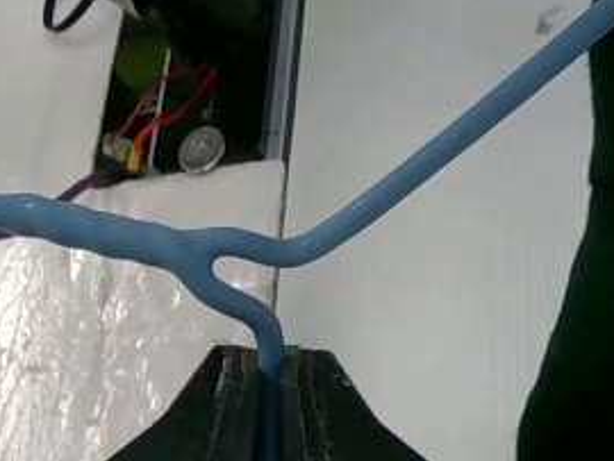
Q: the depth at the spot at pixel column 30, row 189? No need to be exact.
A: 22 inches
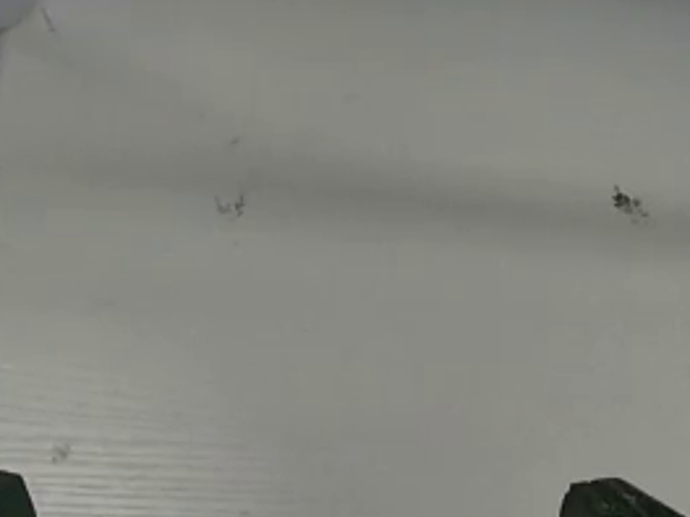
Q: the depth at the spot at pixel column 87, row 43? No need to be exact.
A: 20 inches
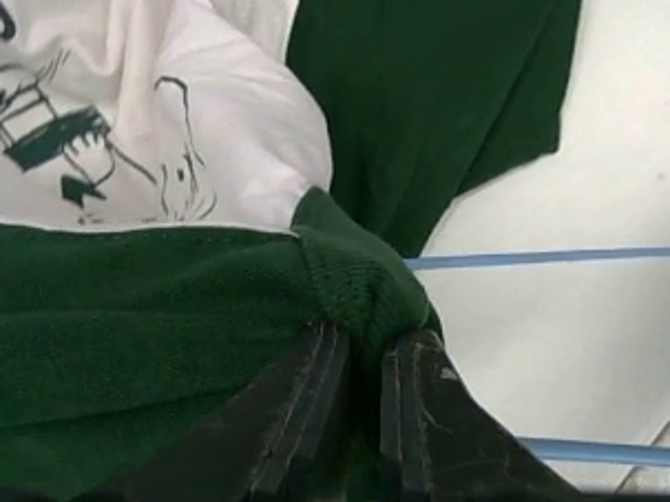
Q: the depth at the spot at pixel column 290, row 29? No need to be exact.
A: 16 inches
